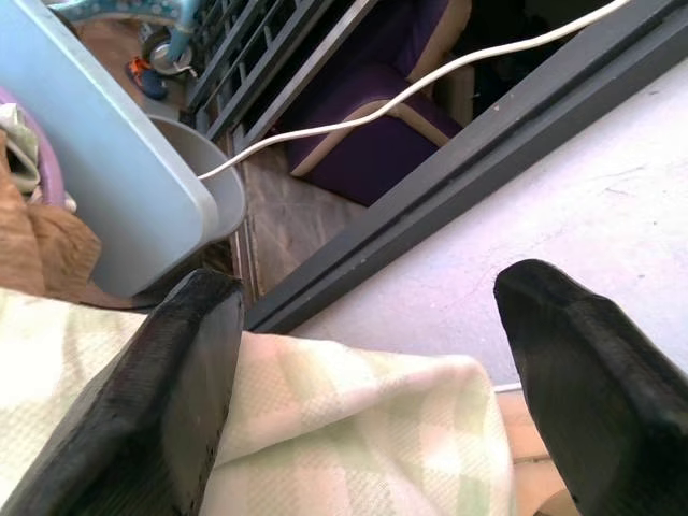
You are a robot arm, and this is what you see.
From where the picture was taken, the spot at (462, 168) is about 59.3 centimetres away.
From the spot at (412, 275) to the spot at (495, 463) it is 56.6 centimetres.
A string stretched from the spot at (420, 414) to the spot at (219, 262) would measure 112.9 centimetres.
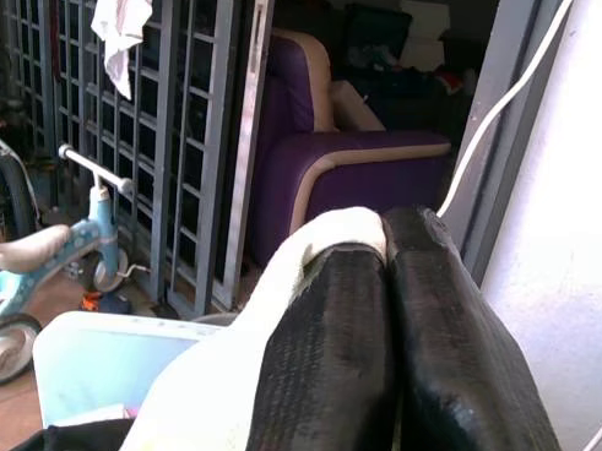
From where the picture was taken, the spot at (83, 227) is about 139.6 centimetres away.
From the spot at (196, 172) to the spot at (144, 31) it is 40.3 centimetres.
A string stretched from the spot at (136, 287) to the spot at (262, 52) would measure 82.6 centimetres.
